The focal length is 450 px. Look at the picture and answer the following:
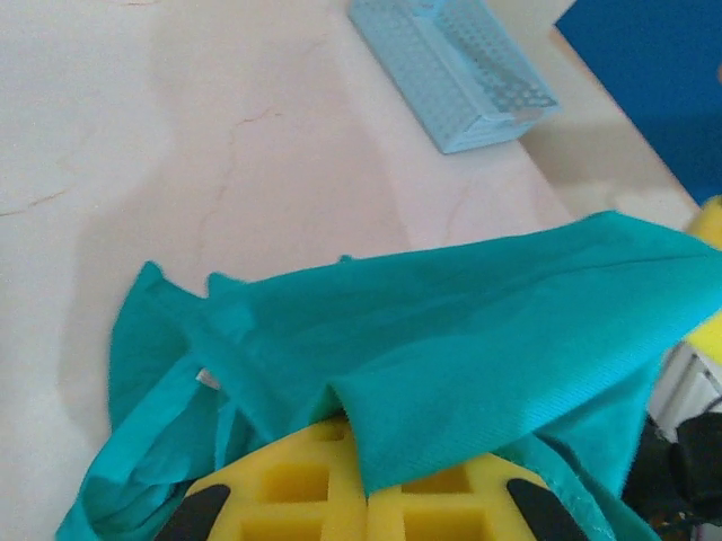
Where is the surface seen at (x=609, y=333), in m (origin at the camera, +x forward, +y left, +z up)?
(0.089, -0.050, -0.013)

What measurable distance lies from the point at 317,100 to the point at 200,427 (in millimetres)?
393

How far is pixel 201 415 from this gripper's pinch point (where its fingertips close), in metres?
0.231

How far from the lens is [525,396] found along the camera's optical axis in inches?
2.93

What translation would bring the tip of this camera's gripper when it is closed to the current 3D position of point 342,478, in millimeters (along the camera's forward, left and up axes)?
(-27, 4, 4)

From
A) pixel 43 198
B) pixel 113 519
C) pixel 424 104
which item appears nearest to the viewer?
pixel 113 519

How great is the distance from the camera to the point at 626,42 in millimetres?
613

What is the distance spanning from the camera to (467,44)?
72.6cm

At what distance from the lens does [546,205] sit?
2.185 ft

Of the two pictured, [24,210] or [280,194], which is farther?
[280,194]

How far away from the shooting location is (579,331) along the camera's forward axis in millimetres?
89

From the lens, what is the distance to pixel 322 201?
0.458 meters

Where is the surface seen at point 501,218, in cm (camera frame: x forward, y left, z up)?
(59.5, -18.8, 7.0)

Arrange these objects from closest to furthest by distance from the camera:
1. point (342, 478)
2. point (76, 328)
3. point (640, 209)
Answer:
point (342, 478), point (76, 328), point (640, 209)

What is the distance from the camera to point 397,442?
2.78 inches

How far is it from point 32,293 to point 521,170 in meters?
0.627

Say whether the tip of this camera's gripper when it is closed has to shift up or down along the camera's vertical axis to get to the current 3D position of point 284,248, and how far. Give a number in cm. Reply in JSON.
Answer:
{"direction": "up", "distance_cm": 5.5}

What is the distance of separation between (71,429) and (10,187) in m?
0.184

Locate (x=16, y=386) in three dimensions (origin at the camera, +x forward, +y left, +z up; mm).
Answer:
(271, 213, -72)

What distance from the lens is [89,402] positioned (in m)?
0.285

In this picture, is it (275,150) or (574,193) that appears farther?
(574,193)

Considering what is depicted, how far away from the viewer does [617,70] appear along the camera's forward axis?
2.068ft

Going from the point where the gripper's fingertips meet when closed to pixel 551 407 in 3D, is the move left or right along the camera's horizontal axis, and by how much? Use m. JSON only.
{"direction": "right", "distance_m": 0.031}

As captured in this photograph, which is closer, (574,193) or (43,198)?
(43,198)

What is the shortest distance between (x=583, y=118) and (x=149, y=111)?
612mm

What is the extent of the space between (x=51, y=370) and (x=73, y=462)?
0.060 meters

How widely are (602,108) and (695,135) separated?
127 millimetres
